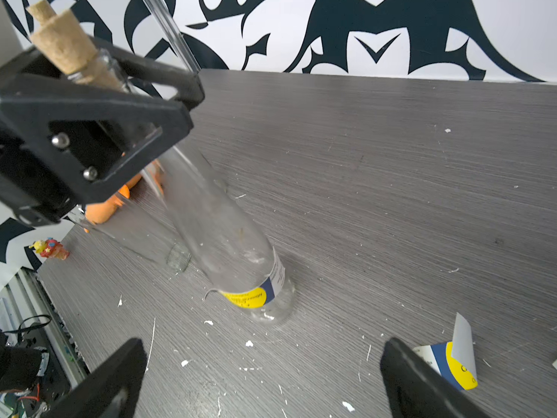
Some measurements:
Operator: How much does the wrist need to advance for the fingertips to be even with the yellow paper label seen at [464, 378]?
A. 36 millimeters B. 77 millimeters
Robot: B. 77 millimeters
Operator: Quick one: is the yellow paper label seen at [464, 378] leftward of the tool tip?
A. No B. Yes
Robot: A. No
